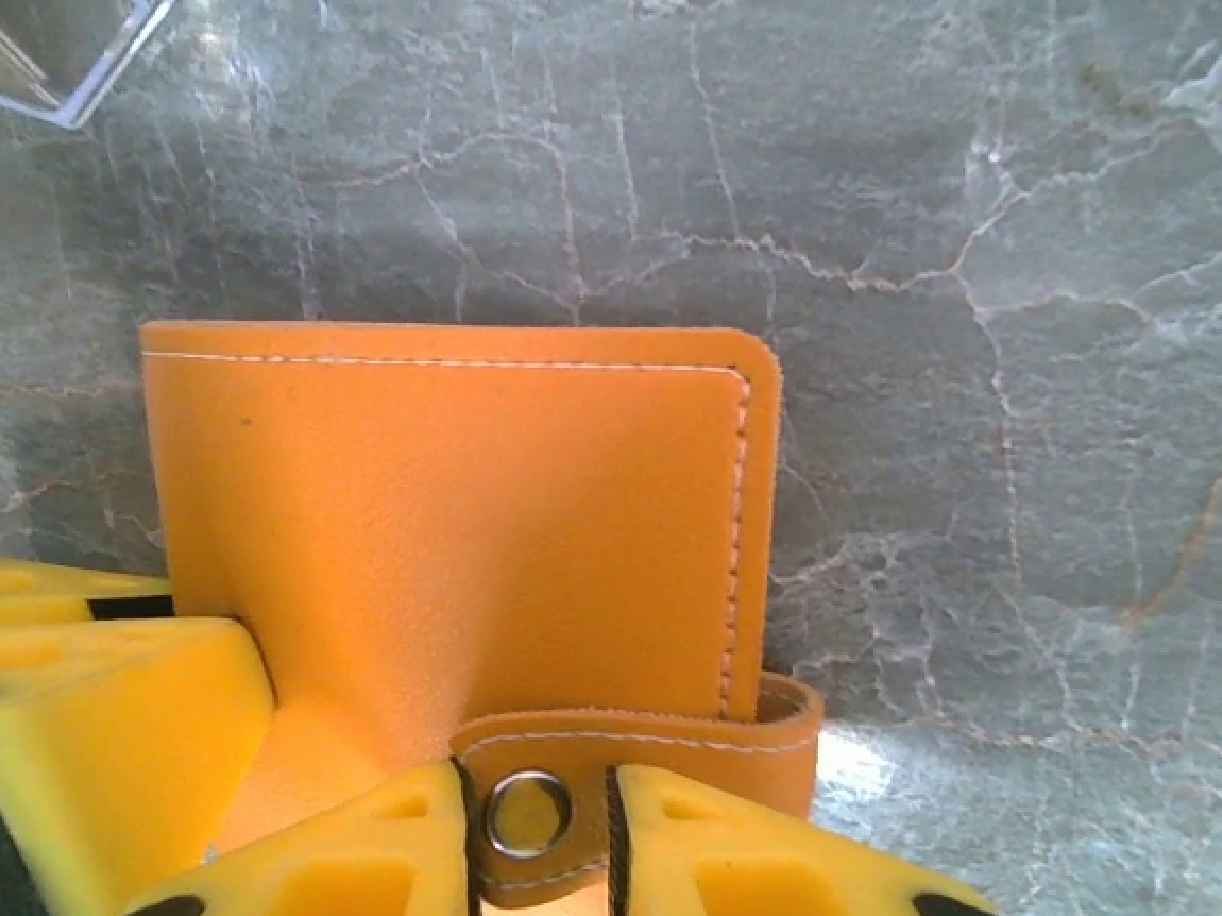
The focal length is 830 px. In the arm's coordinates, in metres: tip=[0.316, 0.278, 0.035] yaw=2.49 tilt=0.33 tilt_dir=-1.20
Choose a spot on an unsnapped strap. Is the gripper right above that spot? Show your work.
Unsnapped strap: pixel (717, 732)
Spot straight below the gripper: (558, 802)
Gap right in the picture ≈ 0.017 m
Gap up in the picture ≈ 0.009 m
Picture right, in the arm's axes = (cos(yaw), sin(yaw)) = (cos(2.49), sin(2.49)) = (-0.795, 0.606)
Picture up, in the arm's axes = (-sin(yaw), cos(yaw)) = (-0.606, -0.795)
Move = gap right × picture right + gap up × picture up = 0.017 × (-0.795, 0.606) + 0.009 × (-0.606, -0.795) = (-0.019, 0.003) m
Target = tip + move = (0.316, 0.278) + (-0.019, 0.003) = (0.297, 0.281) m
Length of the move = √((-0.019)² + 0.003²) = 0.019 m
Lined up (within 0.02 m)? 0.019 < 0.02, so yes
